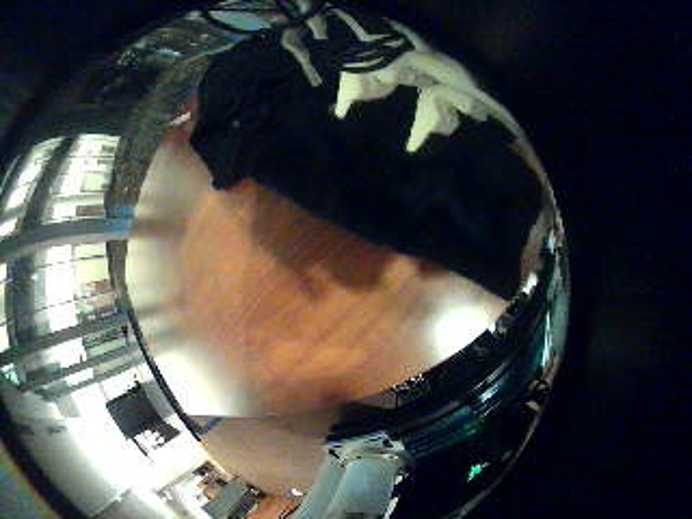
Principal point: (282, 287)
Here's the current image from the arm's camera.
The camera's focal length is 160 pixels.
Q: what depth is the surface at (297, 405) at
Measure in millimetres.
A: Around 165 mm.
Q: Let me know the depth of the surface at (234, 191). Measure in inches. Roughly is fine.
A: I'd say 6 in.
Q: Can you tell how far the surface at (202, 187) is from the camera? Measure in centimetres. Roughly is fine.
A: It's 18 cm away.
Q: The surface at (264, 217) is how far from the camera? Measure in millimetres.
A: I'd say 145 mm.
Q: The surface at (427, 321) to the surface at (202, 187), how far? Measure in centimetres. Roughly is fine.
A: ~28 cm
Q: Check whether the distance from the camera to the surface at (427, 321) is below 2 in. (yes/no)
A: No.
